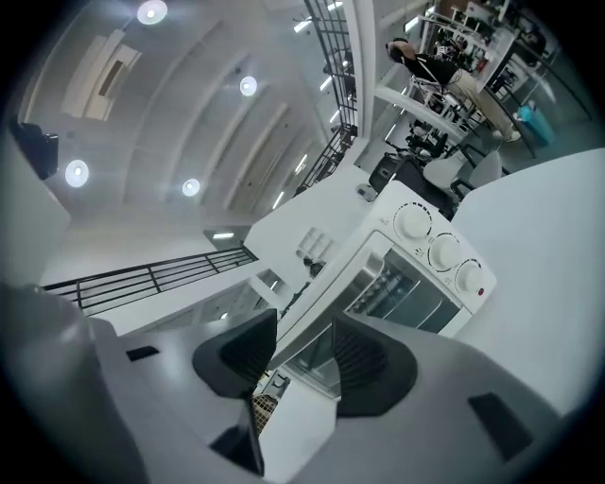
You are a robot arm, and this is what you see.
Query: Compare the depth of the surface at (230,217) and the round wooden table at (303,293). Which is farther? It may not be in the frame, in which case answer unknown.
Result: unknown
